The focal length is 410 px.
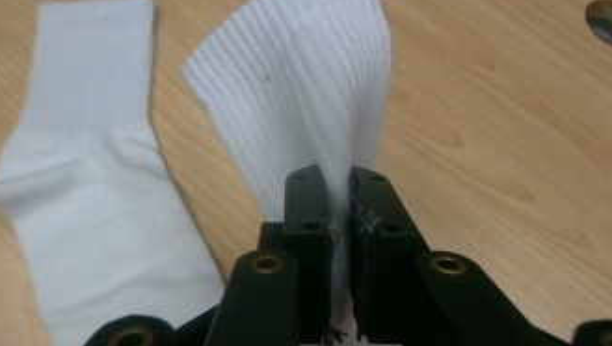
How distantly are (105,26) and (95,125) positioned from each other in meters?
0.07

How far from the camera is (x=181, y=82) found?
0.808ft

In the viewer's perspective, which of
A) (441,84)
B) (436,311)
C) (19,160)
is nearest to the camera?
(436,311)

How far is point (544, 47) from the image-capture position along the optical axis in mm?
284

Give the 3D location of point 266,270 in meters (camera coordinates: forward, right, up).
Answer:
(0.070, -0.007, -0.017)

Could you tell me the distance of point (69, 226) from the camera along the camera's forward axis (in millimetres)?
200

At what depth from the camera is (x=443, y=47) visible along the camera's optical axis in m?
0.28

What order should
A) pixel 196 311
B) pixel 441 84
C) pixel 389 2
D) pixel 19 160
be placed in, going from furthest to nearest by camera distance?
pixel 389 2 → pixel 441 84 → pixel 19 160 → pixel 196 311

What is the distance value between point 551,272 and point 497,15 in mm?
182

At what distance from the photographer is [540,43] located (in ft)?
0.94

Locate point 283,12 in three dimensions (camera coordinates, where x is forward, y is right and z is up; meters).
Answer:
(0.114, -0.006, 0.045)

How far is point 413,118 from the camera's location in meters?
0.25

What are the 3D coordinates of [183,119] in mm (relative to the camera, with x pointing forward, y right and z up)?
(236, -72, 31)

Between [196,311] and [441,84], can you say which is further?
[441,84]

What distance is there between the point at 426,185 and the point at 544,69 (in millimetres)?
126

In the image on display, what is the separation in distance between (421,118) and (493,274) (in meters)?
0.10

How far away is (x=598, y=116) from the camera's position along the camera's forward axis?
26.3 centimetres

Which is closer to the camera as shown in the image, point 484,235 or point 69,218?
point 69,218

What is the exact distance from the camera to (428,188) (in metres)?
0.23

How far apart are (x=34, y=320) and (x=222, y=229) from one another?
9.7cm

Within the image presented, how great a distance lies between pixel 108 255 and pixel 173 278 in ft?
0.12

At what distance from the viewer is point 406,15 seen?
286 millimetres

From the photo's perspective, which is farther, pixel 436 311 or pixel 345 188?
pixel 345 188
